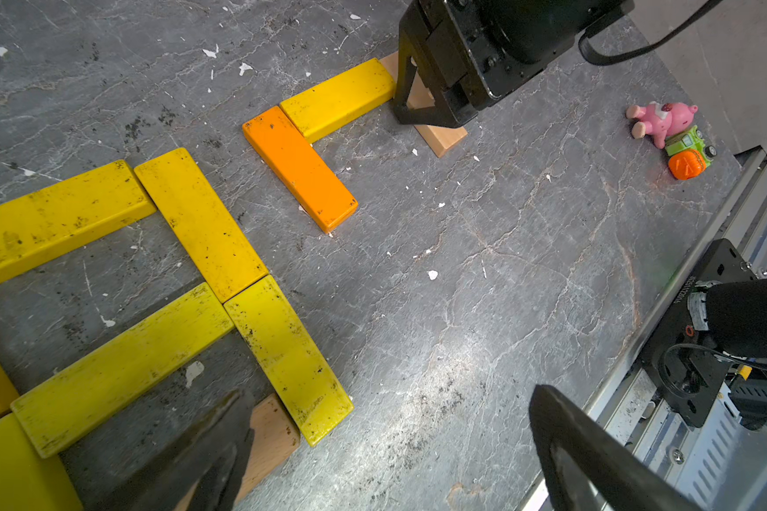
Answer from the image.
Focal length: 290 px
To aim the arm at the yellow building block seen at <52, 212>, jog it 17.7 centimeters left and 3.3 centimeters up.
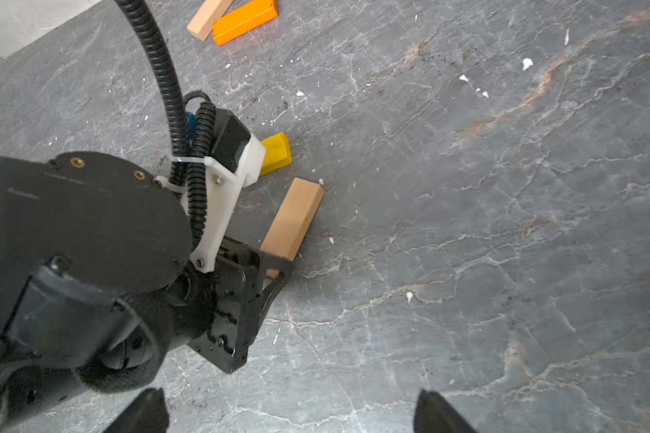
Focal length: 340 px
To aim the arm at the orange block seen at <259, 12>, jog it 4.7 centimeters left and 10.6 centimeters up.
